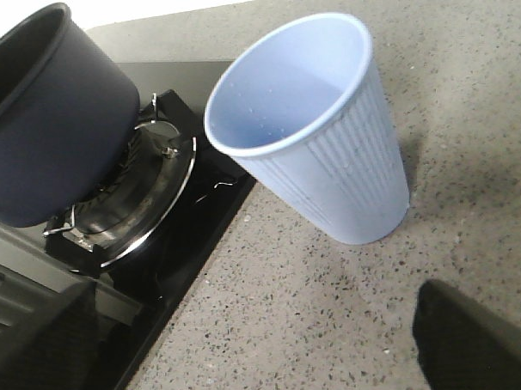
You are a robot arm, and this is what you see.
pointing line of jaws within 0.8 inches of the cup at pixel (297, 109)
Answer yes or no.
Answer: No.
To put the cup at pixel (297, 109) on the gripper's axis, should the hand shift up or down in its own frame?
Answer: Up.
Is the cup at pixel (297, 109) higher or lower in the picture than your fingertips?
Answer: Higher.
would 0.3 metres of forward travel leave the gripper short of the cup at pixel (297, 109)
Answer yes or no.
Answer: No.
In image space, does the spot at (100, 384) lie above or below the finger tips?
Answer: Below.
